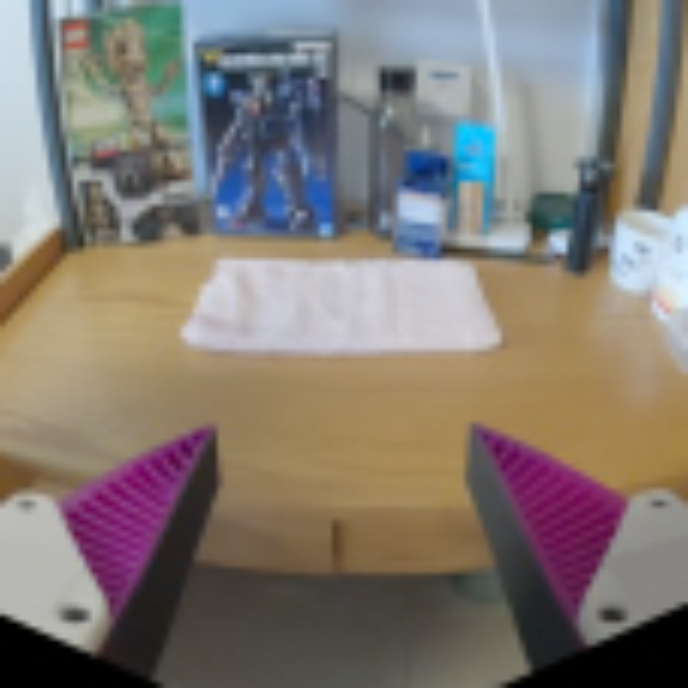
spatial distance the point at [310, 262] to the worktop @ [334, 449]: 33 centimeters
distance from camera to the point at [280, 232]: 79 centimeters
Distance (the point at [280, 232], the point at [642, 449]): 59 centimeters
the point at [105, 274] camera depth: 71 centimeters
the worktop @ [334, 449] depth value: 47 centimeters
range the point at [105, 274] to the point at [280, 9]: 51 centimeters
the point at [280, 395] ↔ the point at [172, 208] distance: 41 centimeters
